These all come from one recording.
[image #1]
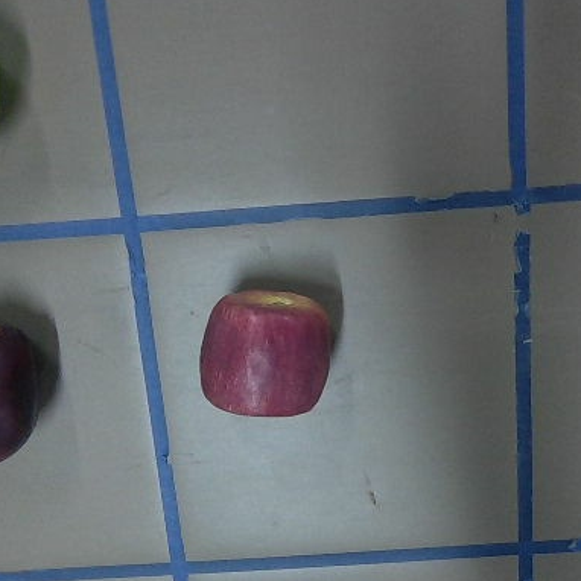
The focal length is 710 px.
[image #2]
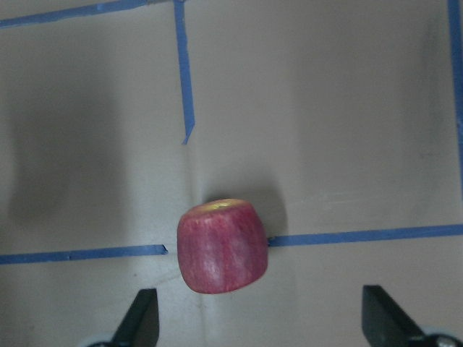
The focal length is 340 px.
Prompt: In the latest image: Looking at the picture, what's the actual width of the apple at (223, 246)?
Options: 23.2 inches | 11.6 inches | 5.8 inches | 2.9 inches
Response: 2.9 inches

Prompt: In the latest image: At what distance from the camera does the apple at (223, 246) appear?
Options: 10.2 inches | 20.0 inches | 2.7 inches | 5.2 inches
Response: 10.2 inches

